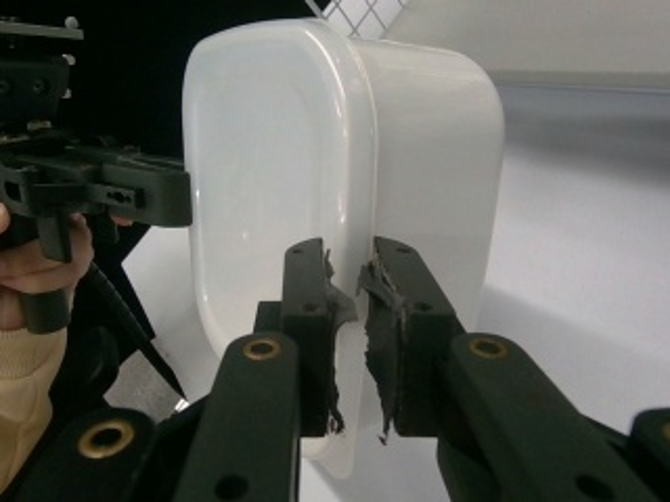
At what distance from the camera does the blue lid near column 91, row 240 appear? no blue lid visible
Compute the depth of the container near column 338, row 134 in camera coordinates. 9.8 centimeters
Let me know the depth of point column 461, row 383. 6.6 centimeters
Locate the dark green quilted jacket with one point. can't see any dark green quilted jacket
